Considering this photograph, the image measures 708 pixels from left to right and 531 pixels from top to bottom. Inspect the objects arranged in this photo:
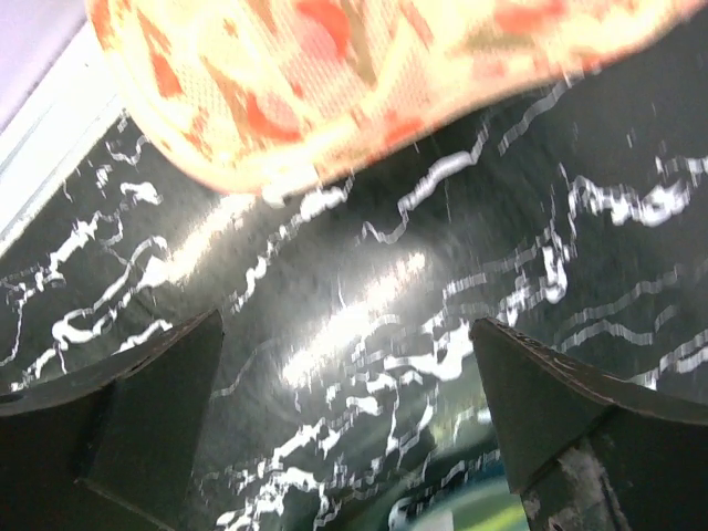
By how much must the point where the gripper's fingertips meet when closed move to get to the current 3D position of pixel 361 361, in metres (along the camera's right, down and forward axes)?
(0.005, 0.039, 0.126)

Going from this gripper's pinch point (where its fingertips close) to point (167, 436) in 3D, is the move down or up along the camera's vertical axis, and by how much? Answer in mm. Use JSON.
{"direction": "down", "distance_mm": 21}

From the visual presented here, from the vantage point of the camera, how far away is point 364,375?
0.912 ft

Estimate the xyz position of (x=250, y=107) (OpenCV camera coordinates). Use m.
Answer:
(-0.048, -0.074, 0.198)

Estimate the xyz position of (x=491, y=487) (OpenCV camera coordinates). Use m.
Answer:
(0.090, 0.143, 0.282)

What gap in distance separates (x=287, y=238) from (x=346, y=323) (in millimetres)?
64

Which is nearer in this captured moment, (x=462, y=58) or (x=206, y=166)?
(x=462, y=58)

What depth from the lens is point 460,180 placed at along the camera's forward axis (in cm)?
24.2

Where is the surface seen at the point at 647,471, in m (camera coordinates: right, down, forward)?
(0.044, 0.031, 0.065)

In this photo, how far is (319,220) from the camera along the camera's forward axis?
25.0cm

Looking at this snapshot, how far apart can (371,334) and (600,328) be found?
0.141 meters

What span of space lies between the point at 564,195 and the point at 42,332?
333 millimetres

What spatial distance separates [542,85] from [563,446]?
0.655 ft

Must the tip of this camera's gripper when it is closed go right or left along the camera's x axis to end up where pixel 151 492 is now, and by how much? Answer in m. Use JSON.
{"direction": "left", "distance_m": 0.044}

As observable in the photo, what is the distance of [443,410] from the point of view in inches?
11.17

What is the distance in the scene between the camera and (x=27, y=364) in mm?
283

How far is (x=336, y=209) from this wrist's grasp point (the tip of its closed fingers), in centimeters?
11.3

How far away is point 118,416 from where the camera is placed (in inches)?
3.22

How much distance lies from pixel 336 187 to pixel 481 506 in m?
0.221

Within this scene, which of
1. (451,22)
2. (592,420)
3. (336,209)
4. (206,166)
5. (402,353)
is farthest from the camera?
(402,353)

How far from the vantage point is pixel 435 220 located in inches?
9.77

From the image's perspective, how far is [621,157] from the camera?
0.235 m

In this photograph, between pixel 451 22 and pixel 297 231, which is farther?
pixel 297 231

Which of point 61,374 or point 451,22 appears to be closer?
point 451,22

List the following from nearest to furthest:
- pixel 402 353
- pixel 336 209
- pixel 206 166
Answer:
pixel 206 166, pixel 336 209, pixel 402 353

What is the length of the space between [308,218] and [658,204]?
200 millimetres

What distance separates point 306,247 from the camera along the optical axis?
0.836 feet
